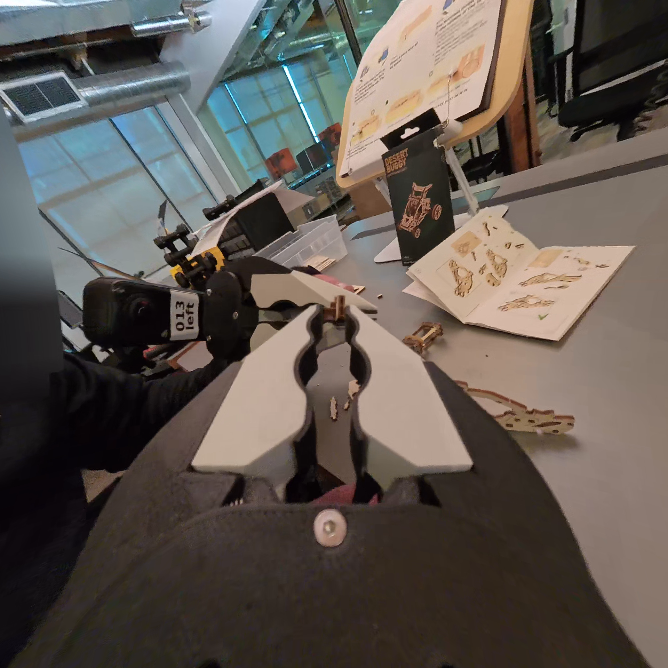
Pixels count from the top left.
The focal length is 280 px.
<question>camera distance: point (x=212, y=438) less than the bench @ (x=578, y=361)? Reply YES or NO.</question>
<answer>YES</answer>
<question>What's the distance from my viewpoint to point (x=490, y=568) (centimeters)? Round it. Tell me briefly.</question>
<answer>Seen from the camera, point (x=490, y=568) lies at a depth of 4cm.</answer>
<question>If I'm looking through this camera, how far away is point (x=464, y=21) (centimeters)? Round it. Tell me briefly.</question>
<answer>In this image, the depth of point (x=464, y=21) is roughly 39cm.</answer>
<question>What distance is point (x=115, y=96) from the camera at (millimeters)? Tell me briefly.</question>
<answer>Point (x=115, y=96) has a depth from the camera of 3502mm.</answer>
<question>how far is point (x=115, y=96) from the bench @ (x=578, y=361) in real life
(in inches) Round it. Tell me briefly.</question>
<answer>The estimated distance from point (x=115, y=96) to the bench @ (x=578, y=361) is 209in.</answer>
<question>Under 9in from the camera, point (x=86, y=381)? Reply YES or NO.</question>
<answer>NO</answer>
